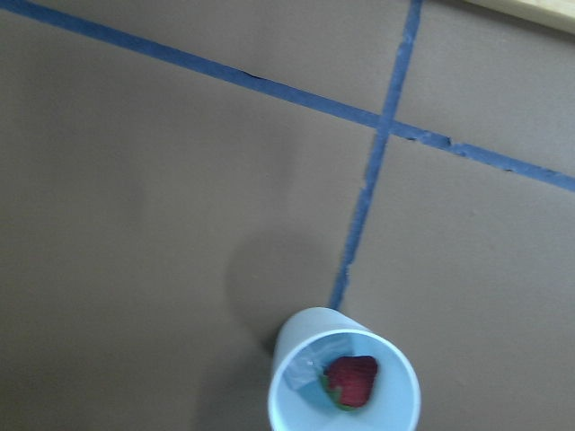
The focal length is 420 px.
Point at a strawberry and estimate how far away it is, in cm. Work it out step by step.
Location: (348, 379)
Edges: (349, 356), (349, 409)
Span in the image = 409 - 356 = 53 px
Actual span ≈ 3.2 cm
Depth = focal length * actual span / span in the image = 420 * 3.2 / 53 = 25.4 cm
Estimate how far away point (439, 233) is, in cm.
29.9
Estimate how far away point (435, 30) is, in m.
0.291
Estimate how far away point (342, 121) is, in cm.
28.8
